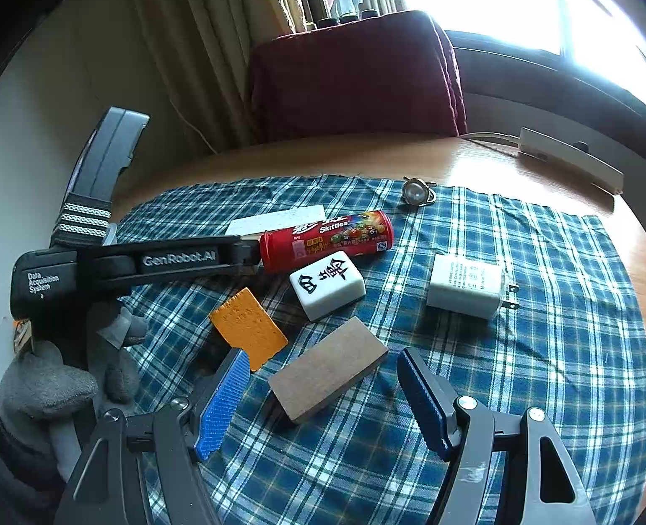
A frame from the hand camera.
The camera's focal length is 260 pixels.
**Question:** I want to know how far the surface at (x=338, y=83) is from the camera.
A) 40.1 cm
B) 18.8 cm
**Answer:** A)

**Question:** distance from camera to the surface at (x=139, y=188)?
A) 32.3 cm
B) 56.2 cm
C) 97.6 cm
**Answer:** B)

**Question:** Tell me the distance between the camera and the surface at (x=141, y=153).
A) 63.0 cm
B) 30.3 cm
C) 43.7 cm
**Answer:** A)

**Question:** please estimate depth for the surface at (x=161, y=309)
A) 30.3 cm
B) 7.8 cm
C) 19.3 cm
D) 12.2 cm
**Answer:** C)

